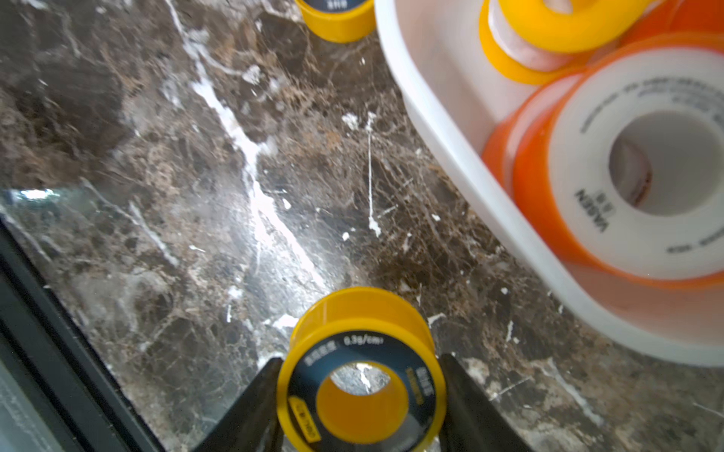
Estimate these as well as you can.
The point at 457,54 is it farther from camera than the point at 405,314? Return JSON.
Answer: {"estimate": true}
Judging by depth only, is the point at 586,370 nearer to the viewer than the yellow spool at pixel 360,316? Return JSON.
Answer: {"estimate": false}
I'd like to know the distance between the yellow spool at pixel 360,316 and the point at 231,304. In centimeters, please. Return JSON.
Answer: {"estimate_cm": 11.4}
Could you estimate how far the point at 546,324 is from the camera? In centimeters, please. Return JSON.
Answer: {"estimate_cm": 13.4}
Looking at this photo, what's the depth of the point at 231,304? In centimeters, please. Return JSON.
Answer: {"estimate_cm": 15.5}
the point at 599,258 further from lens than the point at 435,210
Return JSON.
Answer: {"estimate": false}
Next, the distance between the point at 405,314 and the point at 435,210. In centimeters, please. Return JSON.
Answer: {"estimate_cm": 7.0}
